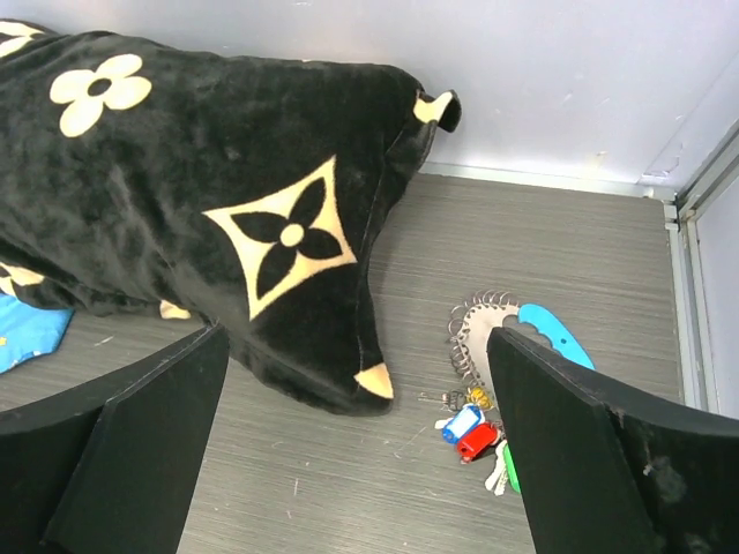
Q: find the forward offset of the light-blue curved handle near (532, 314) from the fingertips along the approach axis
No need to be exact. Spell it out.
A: Nine inches.
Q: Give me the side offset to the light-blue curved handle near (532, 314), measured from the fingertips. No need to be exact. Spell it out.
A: Eight inches to the right.
